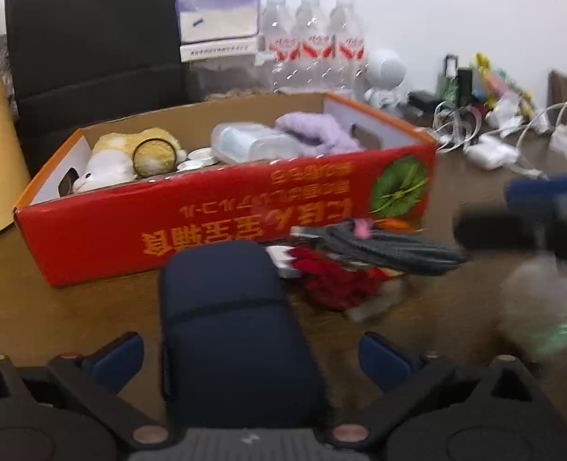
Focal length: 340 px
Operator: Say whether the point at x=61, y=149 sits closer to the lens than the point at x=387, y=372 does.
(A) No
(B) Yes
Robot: (A) No
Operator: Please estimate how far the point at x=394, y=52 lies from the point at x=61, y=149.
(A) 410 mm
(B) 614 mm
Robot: (B) 614 mm
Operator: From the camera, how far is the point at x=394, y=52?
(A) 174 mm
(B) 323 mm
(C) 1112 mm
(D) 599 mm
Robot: (D) 599 mm
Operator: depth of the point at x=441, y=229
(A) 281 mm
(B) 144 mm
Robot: (A) 281 mm
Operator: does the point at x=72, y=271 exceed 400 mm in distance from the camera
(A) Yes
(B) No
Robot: (B) No
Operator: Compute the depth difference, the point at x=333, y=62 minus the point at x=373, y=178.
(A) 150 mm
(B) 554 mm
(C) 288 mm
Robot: (C) 288 mm
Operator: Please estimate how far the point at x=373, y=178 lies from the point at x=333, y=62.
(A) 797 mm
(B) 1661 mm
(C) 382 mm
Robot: (C) 382 mm
